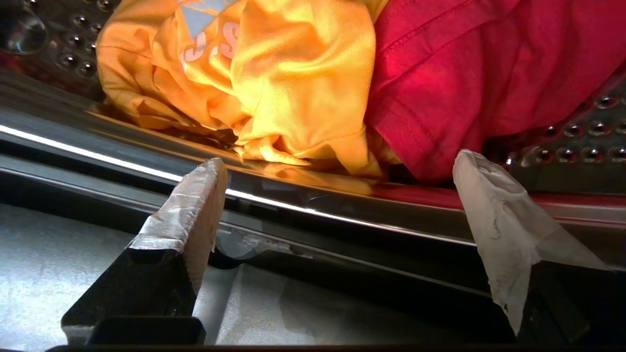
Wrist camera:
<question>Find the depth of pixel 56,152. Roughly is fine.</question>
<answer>0.16 meters</answer>
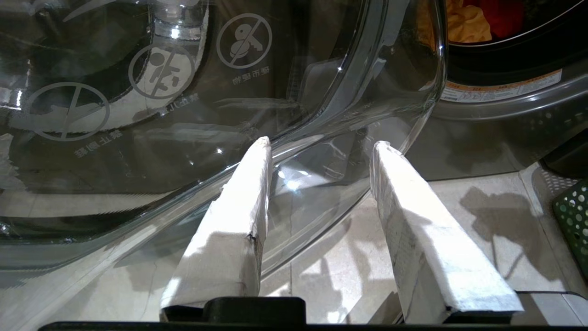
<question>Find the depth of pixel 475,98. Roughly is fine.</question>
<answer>0.59 meters</answer>
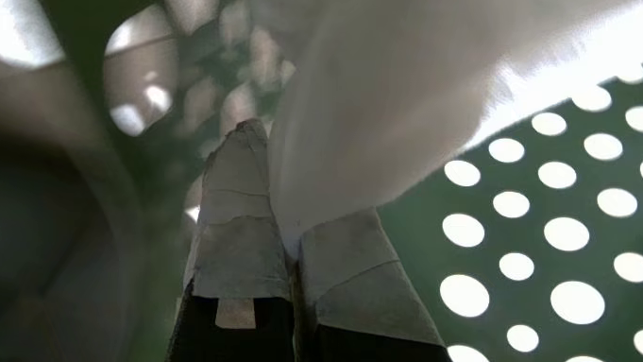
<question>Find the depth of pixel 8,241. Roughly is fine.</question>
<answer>0.42 meters</answer>
